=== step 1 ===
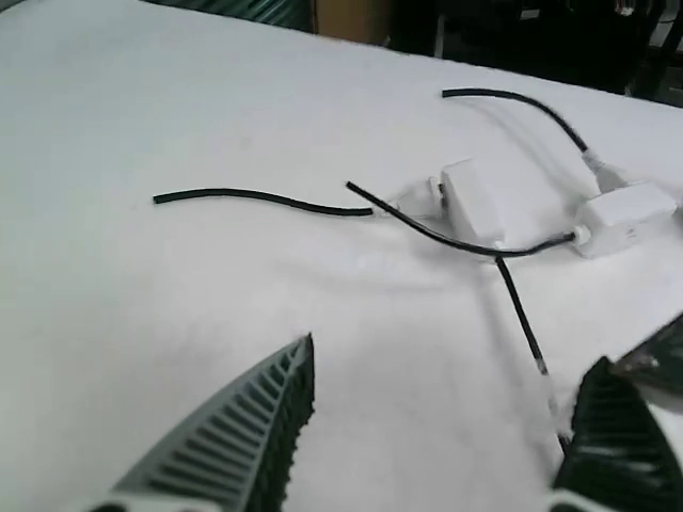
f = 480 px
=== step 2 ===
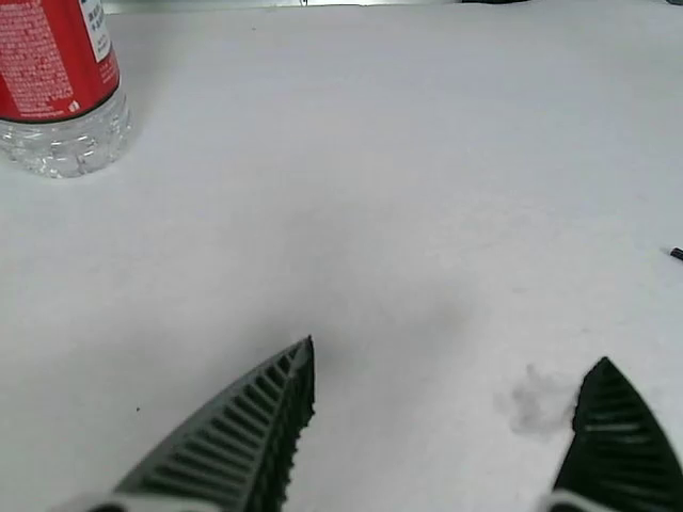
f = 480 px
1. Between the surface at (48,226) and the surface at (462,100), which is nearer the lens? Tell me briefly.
It looks like the surface at (48,226) is nearer.
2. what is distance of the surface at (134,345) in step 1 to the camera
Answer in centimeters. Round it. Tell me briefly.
It's roughly 21 cm from the lens.
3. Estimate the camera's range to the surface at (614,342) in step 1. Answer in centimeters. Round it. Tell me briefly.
Looks like 22 cm.
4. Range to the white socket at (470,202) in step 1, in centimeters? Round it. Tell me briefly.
I'd estimate 23 cm.
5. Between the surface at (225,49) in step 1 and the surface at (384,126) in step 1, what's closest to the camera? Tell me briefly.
The surface at (384,126) in step 1.
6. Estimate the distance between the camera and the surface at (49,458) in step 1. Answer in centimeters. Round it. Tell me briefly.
Estimated at 18 cm.
